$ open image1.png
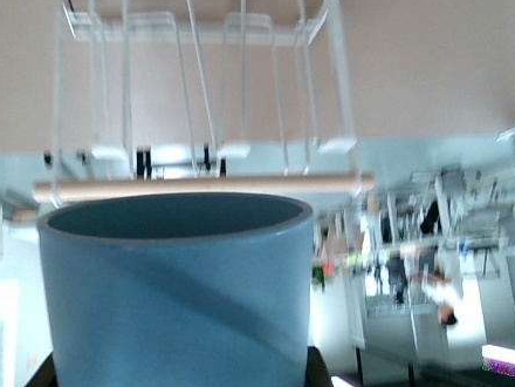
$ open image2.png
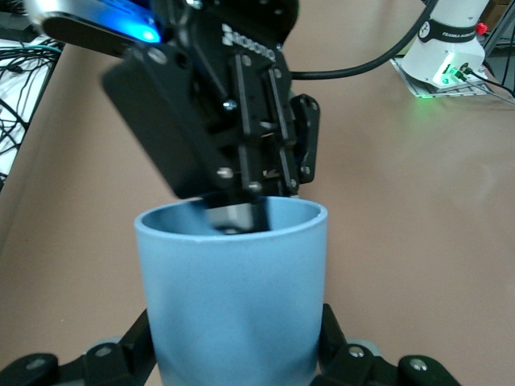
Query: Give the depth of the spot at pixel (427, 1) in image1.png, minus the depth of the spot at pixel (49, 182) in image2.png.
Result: -16.5 cm.
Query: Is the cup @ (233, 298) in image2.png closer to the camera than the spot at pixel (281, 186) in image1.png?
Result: Yes.
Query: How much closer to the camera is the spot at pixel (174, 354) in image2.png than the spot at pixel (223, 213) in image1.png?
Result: 5.4 cm.
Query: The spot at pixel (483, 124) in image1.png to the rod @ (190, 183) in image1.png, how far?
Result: 67.4 cm.
